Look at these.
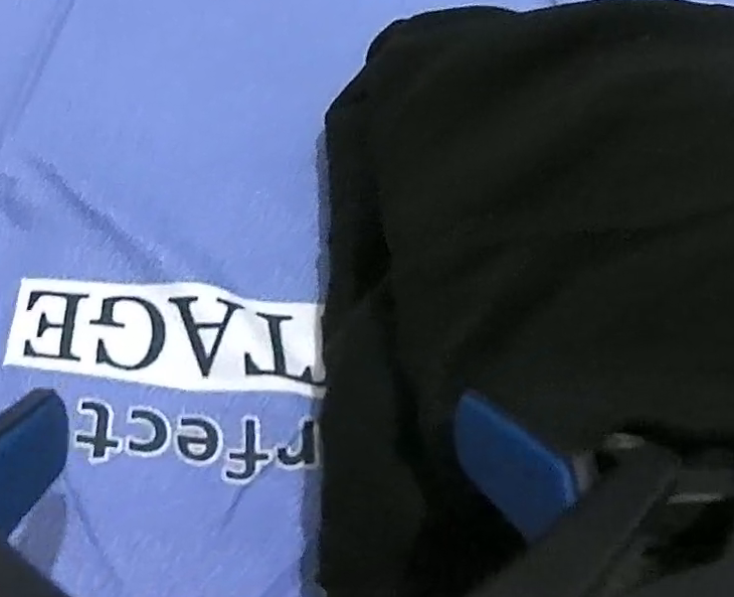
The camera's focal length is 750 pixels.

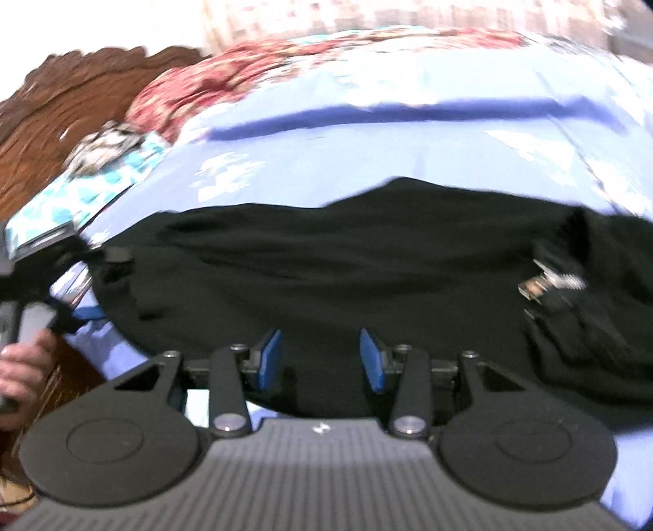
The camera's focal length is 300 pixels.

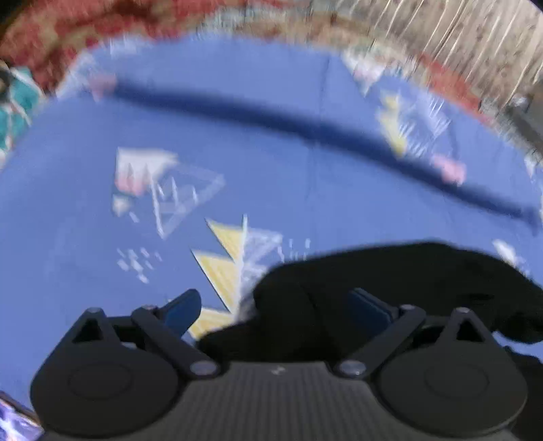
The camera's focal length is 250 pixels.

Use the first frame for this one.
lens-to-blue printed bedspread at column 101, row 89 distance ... 29 cm
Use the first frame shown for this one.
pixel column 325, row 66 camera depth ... 33 cm
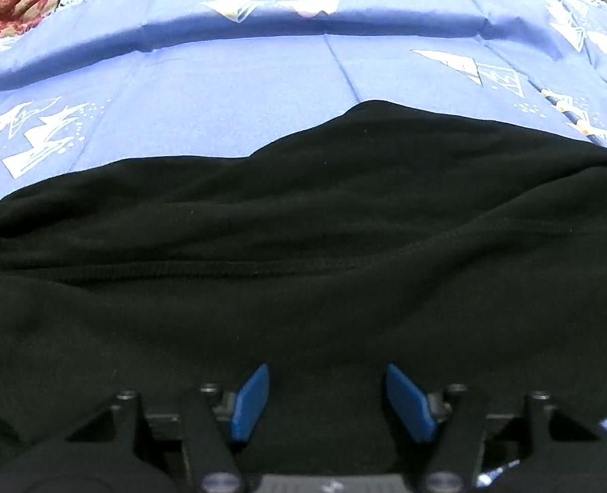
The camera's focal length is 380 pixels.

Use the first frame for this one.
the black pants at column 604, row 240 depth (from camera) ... 20 cm
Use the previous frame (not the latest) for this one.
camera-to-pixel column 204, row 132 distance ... 31 cm
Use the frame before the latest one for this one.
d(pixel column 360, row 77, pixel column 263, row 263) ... 36 cm
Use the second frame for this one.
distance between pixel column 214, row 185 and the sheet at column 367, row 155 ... 29 cm
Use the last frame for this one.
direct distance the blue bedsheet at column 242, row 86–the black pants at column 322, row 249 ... 26 cm
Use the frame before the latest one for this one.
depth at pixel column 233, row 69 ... 33 cm
